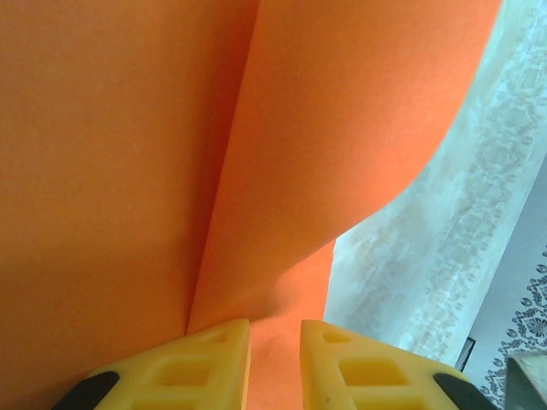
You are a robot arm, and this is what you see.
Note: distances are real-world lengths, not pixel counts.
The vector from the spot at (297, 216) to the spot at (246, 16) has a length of 39 millimeters.
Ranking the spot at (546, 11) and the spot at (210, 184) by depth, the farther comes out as the spot at (546, 11).
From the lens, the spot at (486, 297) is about 601 millimeters away.
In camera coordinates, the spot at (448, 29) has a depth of 64 millimeters.
